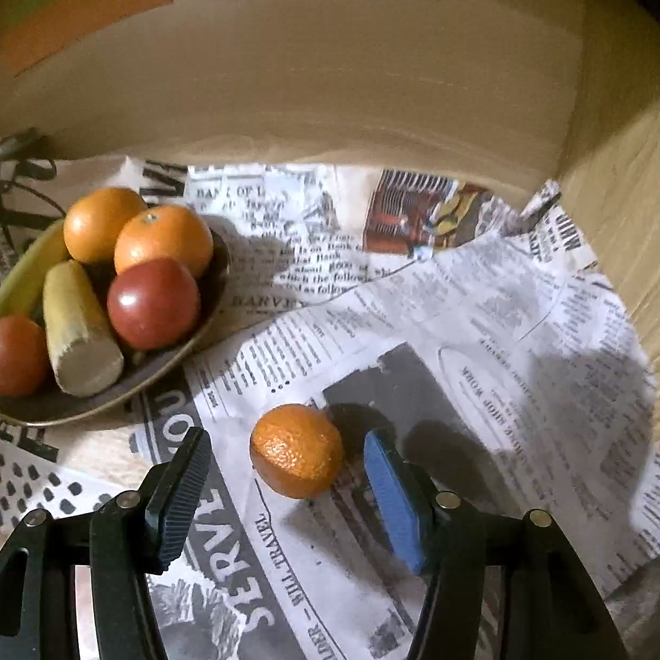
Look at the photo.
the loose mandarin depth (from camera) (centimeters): 11.3
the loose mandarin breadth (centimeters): 3.6
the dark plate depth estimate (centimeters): 15.1
